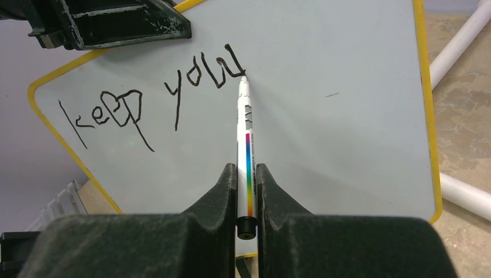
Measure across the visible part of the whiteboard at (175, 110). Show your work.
Actual span ≈ 37.4 cm
Endpoints: (35, 110), (432, 110)
Span in the image = 432 − 35 = 397 px
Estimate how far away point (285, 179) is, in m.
0.248
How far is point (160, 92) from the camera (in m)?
0.227
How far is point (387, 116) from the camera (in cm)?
19.9
